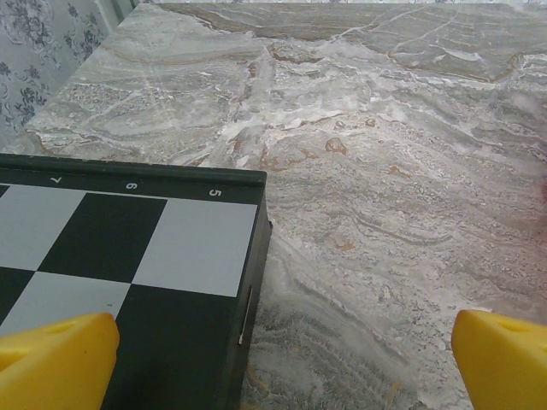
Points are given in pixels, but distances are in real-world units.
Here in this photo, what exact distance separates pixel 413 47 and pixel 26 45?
1.144 ft

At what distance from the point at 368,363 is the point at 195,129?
0.18 meters

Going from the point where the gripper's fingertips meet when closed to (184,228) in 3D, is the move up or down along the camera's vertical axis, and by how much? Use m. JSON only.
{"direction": "up", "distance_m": 0.026}

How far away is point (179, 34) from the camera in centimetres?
33.1

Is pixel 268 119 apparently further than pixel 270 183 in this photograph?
Yes

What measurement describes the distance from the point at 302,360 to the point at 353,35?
28.5 cm

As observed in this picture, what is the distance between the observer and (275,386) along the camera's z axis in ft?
0.44

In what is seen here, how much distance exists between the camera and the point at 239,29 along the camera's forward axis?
33.0 centimetres

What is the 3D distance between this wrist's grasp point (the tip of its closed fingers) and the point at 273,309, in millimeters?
63

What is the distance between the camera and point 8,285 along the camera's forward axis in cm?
12.6

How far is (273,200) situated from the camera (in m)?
0.19

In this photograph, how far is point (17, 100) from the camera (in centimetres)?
29.8

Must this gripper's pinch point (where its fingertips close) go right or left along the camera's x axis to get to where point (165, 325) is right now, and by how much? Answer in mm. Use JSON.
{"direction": "left", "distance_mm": 39}

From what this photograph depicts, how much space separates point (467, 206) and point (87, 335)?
0.607ft

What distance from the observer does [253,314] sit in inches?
5.68

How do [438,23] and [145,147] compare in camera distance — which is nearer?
[145,147]

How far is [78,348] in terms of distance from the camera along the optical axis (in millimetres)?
78

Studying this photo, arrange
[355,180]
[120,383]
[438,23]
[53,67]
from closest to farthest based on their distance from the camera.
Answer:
[120,383]
[355,180]
[438,23]
[53,67]

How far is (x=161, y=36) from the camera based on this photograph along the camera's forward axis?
0.33 m

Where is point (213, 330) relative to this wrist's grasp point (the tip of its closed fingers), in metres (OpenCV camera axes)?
(-0.022, 0.006, 0.017)

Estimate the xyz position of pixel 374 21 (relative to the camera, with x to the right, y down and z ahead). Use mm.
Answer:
(94, -179, 322)

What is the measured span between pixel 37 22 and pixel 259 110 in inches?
9.75

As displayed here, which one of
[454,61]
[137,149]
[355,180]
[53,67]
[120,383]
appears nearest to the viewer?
[120,383]

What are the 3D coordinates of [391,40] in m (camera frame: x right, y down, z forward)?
(0.102, -0.148, 0.298)

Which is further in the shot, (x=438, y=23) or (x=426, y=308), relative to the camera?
(x=438, y=23)

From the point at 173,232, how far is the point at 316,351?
7.8cm

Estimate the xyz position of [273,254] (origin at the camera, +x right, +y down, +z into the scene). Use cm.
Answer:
(-0.2, 2.5, 17.2)
